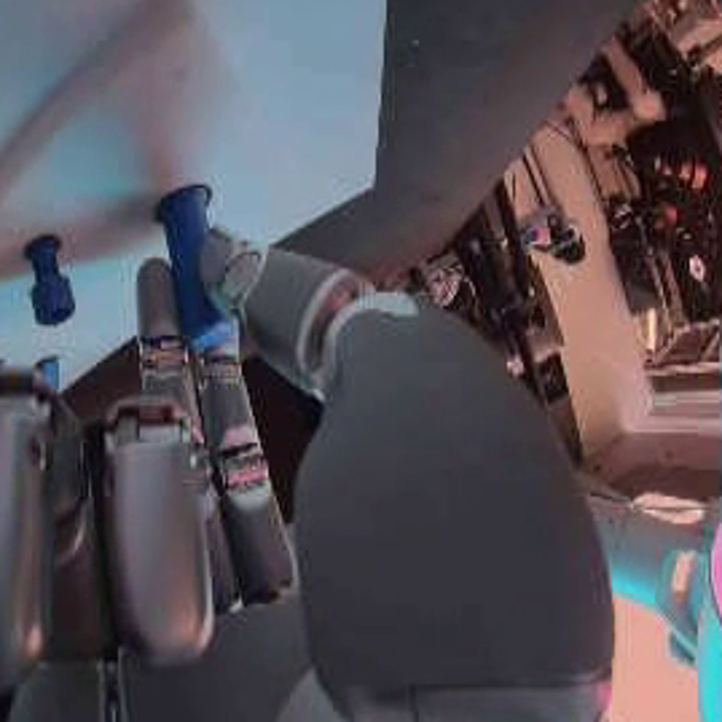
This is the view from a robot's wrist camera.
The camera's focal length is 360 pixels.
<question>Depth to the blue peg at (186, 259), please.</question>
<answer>Maybe 10.9 centimeters.</answer>
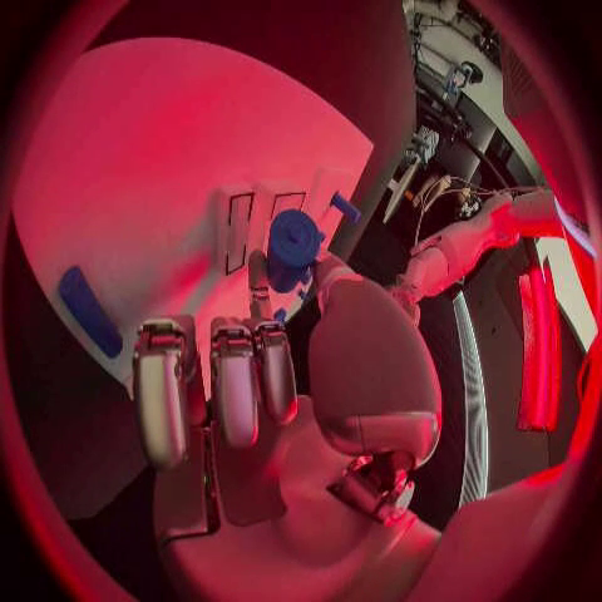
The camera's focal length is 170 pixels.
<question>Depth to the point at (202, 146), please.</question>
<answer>Maybe 6.8 centimeters.</answer>
